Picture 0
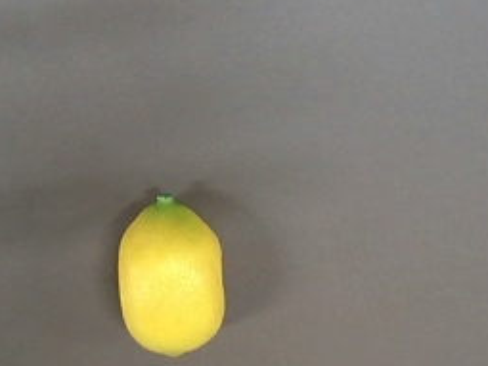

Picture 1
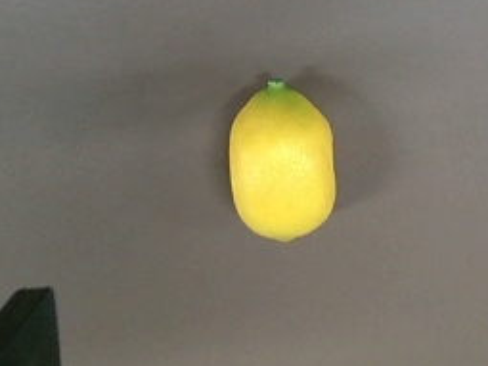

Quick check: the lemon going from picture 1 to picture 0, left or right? left
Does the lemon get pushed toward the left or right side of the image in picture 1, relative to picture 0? right
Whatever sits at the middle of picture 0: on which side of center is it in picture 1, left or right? right
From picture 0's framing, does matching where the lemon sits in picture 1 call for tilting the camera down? yes
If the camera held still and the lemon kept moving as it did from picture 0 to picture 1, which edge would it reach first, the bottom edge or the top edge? the top edge
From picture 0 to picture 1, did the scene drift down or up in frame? up
